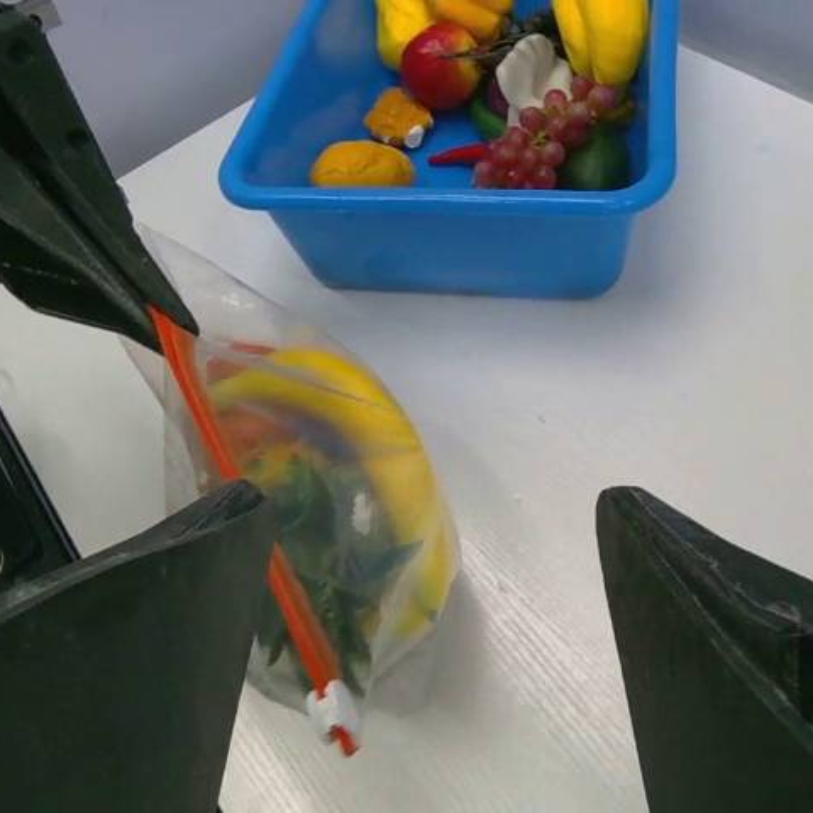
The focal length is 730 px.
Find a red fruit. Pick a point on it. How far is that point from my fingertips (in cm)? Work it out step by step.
Where the fingertips would meet: at (432, 492), depth ≈ 14.9 cm
Red fruit: at (437, 80), depth ≈ 66.1 cm
Ahead = object depth − fingertip depth = 66.1 − 14.9 = 51.2 cm
Right of the fingertips ≈ -0.4 cm
Down from the fingertips ≈ -31.1 cm
Straight-line distance = √(ahead² + right² + down²) = √(51.2² + (-0.4)² + (-31.1)²) = 59.9 cm
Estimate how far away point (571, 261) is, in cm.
51.1
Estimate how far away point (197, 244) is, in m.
0.66
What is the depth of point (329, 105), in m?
0.64
